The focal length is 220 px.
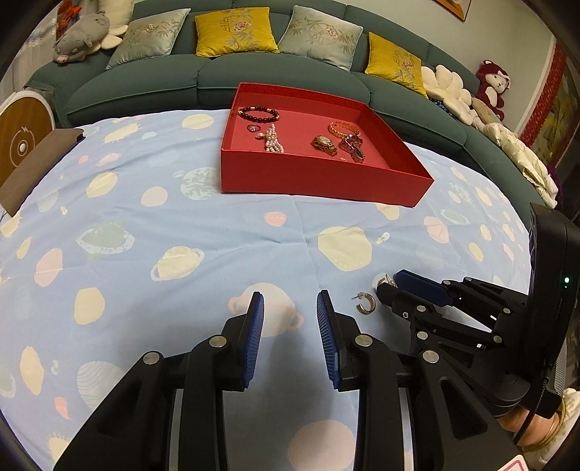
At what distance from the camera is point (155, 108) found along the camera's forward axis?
666mm

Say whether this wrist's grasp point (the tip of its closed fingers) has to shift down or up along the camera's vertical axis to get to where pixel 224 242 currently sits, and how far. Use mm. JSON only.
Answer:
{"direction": "up", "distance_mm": 36}

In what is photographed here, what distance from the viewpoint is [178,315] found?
13.6 centimetres

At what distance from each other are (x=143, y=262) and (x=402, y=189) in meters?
0.272

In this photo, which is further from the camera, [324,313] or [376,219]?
[376,219]

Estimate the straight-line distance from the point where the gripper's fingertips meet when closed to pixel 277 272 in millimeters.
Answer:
45

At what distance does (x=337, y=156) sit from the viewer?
29.5cm

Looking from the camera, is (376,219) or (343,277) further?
(376,219)

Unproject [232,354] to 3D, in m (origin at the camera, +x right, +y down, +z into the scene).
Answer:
(-0.022, 0.042, 0.076)

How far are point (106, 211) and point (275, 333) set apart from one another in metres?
0.203

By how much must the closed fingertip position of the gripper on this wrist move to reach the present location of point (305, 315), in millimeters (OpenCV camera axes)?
(11, 17, 26)

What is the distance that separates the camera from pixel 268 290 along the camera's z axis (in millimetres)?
163

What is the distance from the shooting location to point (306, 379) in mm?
129

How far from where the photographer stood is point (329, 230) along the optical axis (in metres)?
0.208

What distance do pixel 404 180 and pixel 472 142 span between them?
4.006 feet

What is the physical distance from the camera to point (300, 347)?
14.2 cm

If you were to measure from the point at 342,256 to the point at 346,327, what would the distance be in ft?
0.350

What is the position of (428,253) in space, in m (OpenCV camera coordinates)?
(0.155, 0.011, 0.220)

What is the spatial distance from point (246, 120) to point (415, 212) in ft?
0.925

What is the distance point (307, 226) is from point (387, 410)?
17.2 centimetres

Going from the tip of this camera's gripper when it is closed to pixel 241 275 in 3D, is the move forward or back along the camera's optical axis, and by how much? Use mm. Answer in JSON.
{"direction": "forward", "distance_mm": 35}

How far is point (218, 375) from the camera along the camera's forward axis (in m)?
0.065

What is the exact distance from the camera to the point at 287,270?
0.175 metres

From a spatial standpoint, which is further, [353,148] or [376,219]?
[353,148]

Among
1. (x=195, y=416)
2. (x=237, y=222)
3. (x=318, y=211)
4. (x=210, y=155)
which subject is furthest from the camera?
(x=210, y=155)

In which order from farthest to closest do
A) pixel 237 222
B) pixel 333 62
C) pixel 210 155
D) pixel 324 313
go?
pixel 333 62
pixel 210 155
pixel 237 222
pixel 324 313

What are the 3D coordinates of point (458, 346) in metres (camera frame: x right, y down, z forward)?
(0.099, 0.061, 0.095)
